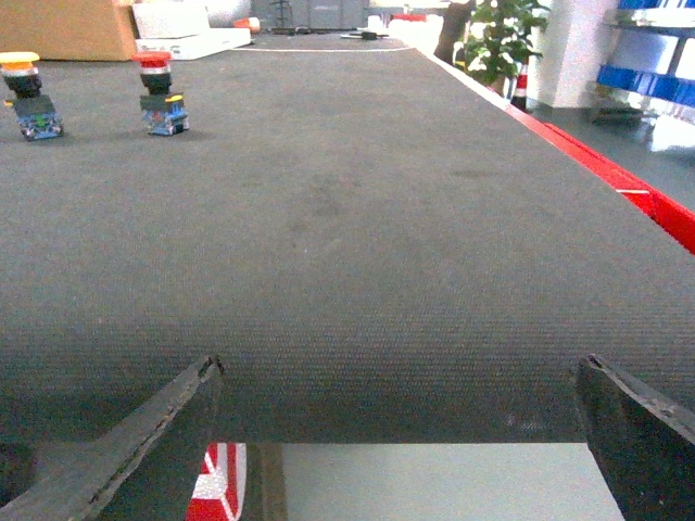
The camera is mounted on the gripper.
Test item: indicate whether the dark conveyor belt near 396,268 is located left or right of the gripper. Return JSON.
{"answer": "right"}
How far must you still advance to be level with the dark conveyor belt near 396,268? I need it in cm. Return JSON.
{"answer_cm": 13.4}
